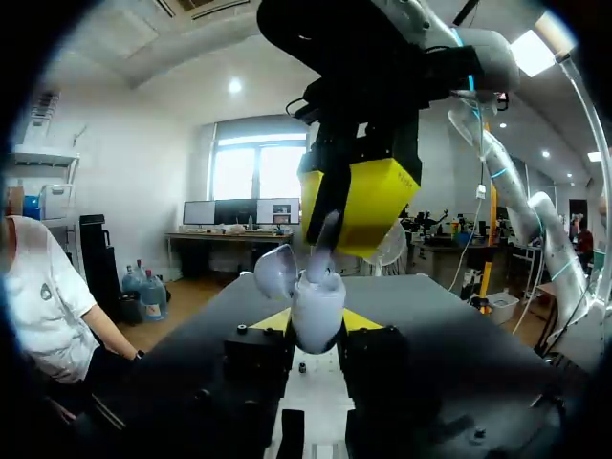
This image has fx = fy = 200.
Looking at pixel <382, 309> and the case at <316, 308>, the one further back is pixel <382, 309>.
Looking at pixel <305, 317> and pixel <447, 140>, the one further back is pixel <447, 140>.
Looking at pixel <260, 175> and pixel <170, 206>, the one further back is pixel <260, 175>.
Looking at pixel <245, 154> and pixel <212, 318>, the one further back is pixel <245, 154>.
